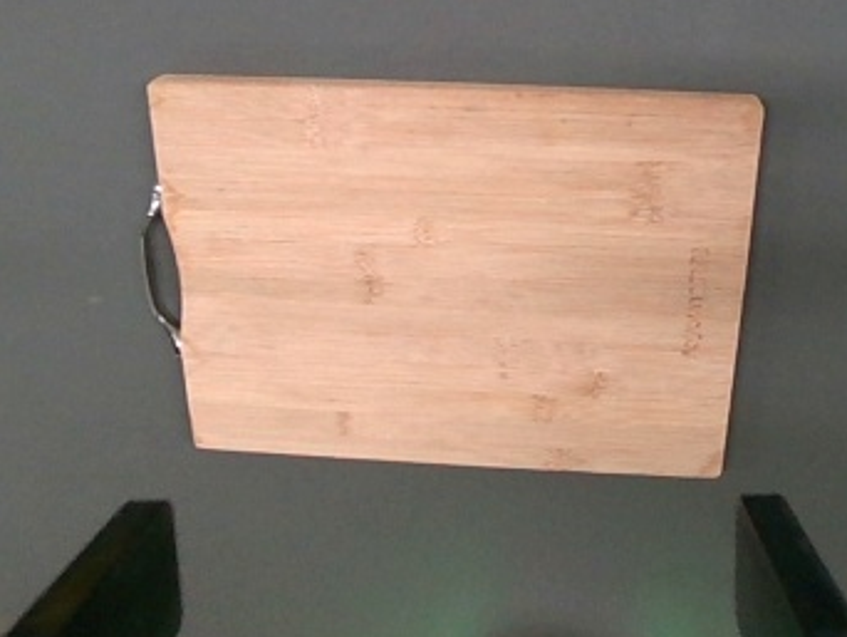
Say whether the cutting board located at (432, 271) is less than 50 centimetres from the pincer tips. yes
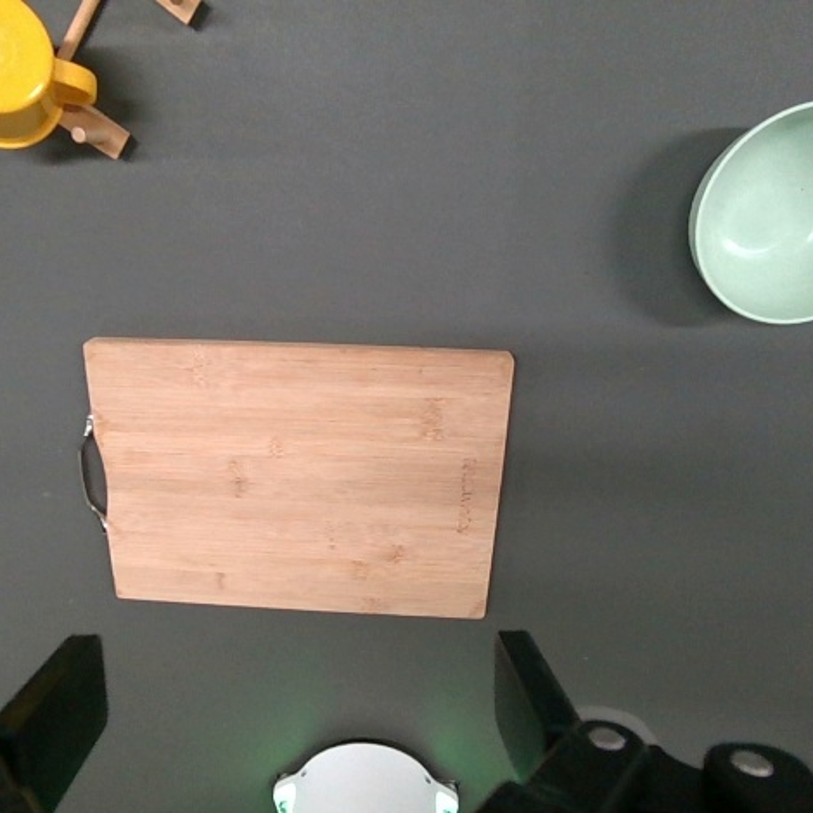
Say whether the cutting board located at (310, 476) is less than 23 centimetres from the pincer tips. no
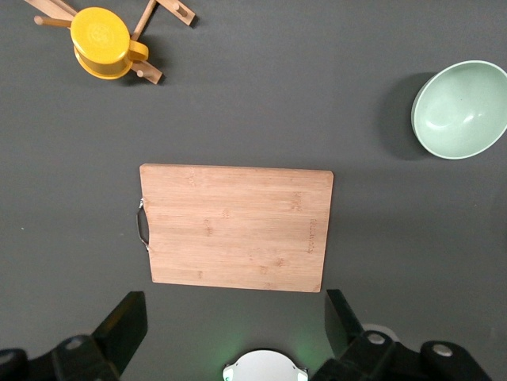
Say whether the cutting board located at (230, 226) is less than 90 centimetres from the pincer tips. yes
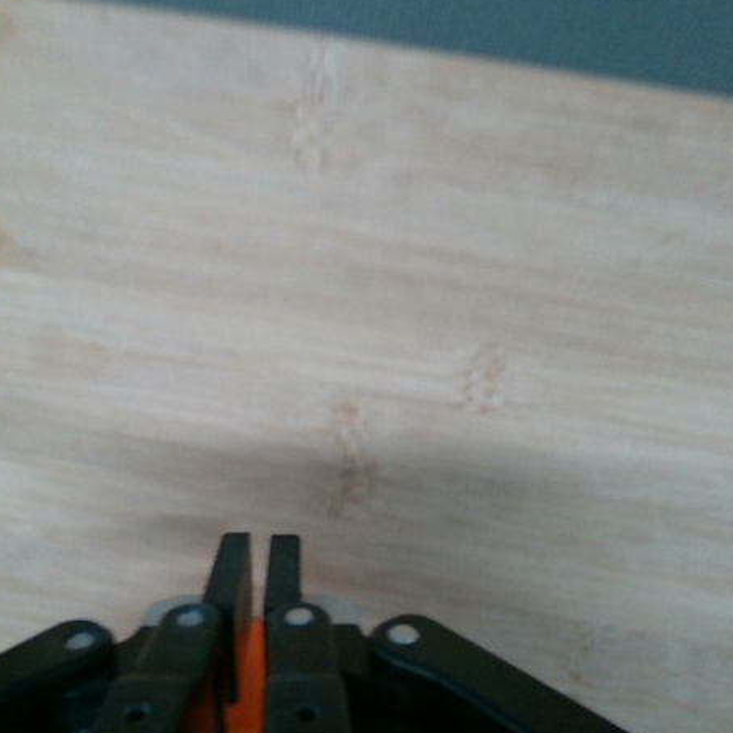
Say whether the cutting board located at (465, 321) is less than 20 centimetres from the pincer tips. yes
